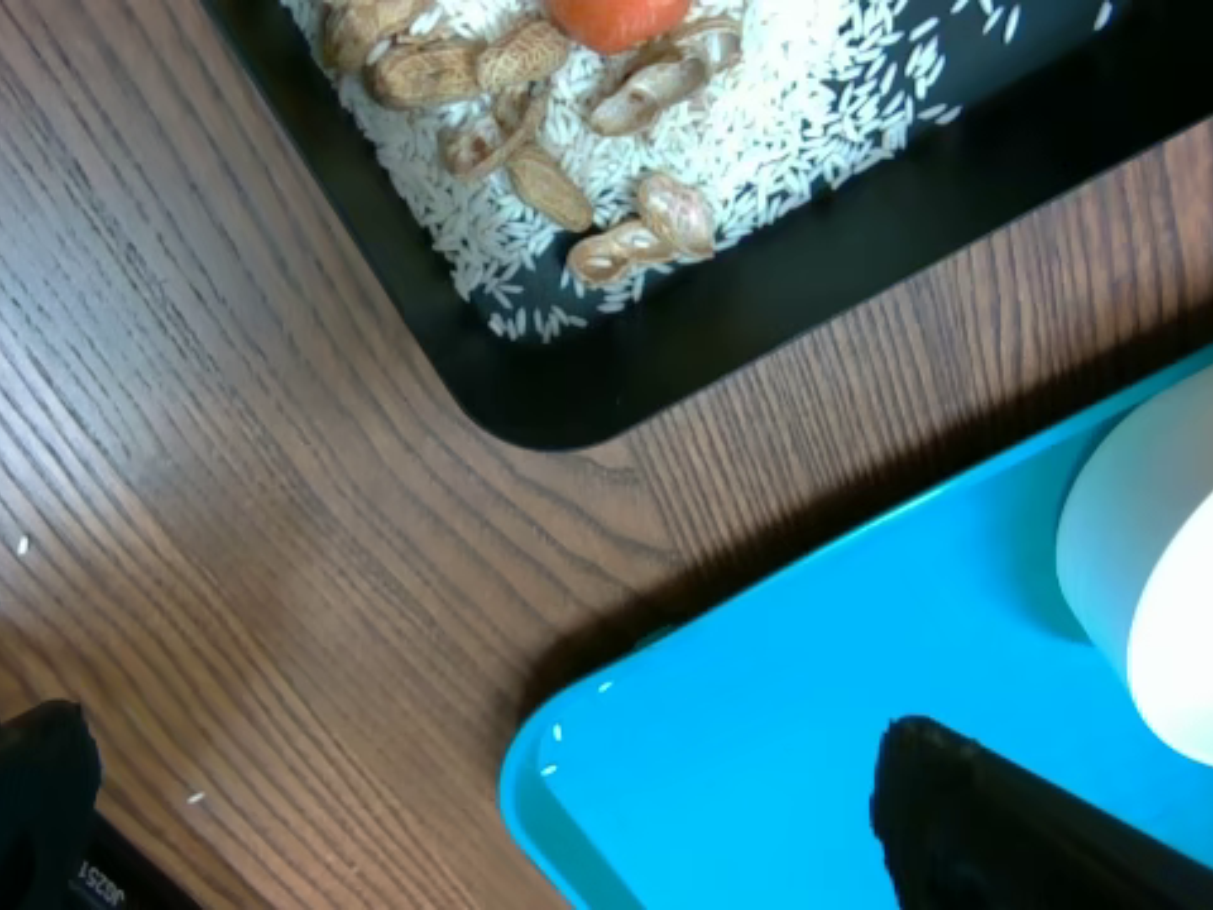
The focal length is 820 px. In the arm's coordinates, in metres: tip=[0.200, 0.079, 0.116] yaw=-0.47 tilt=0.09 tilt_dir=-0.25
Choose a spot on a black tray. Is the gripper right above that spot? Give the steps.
Black tray: pixel (1087, 97)
Where the gripper would land: (441, 385)
Gap right in the picture: about 0.136 m
Gap up in the picture: about 0.069 m
Picture right, in the arm's axes = (cos(yaw), sin(yaw)) = (cos(-0.47), sin(-0.47)) = (0.892, -0.453)
Picture up, in the arm's axes = (-sin(yaw), cos(yaw)) = (0.453, 0.892)
Move = gap right * picture right + gap up * picture up = 0.136 * (0.892, -0.453) + 0.069 * (0.453, 0.892) = (0.153, 0.000) m
New position = tip + move = (0.200, 0.079) + (0.153, 0.000) = (0.353, 0.079) m
Length of the move = sqrt(0.153^2 + 0.000^2) = 0.153 m
Lined up (within 0.02 m)? 0.153 >= 0.02, so no
